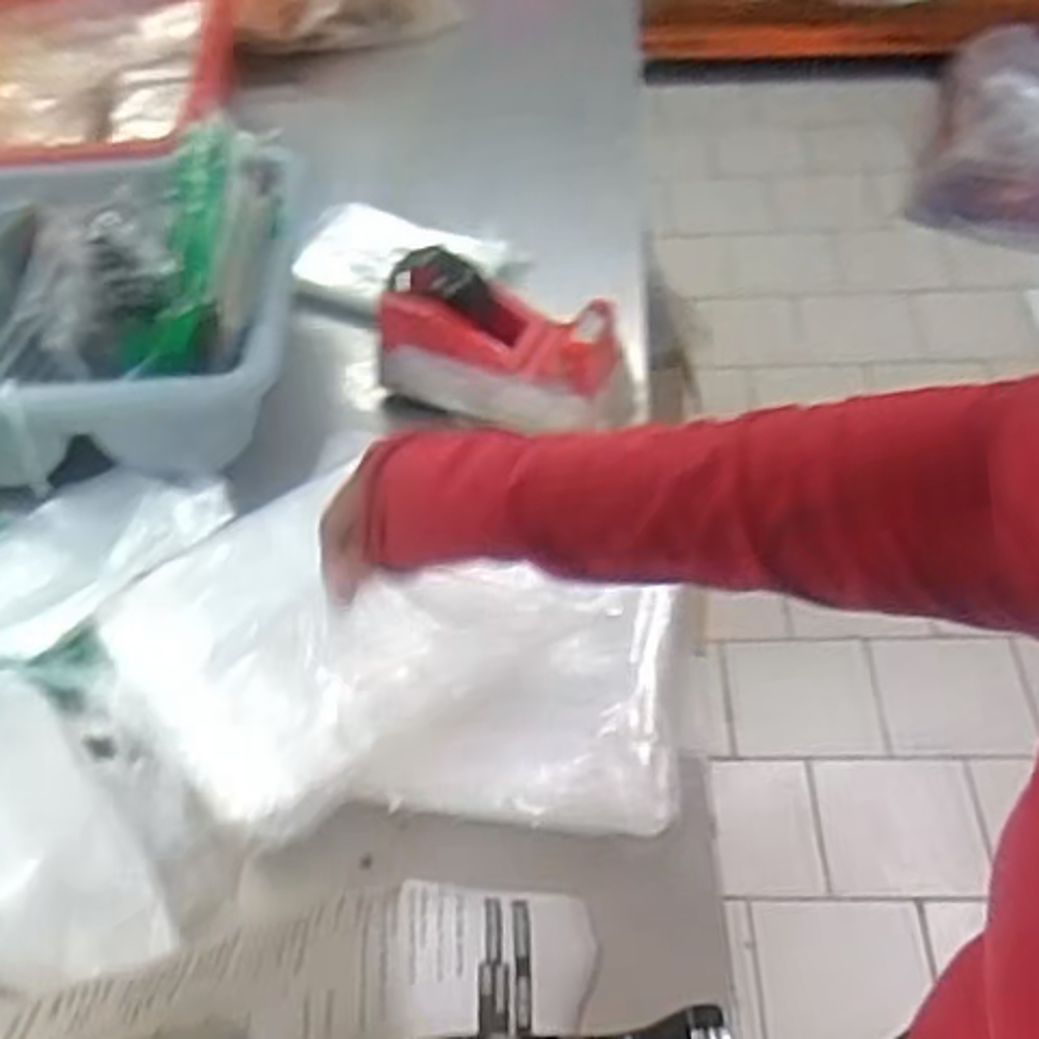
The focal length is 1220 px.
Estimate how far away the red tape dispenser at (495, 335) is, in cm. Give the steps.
Edge pixels: (376, 313), (630, 397)
True size ~ 17.4 cm
Apparent size = sqrt((630 - 376)**2 + (397 - 313)**2) = 268 px
Distance from the camera = focal length * true size / apparent size = 1220 * 17.4 / 268 = 79.2 cm
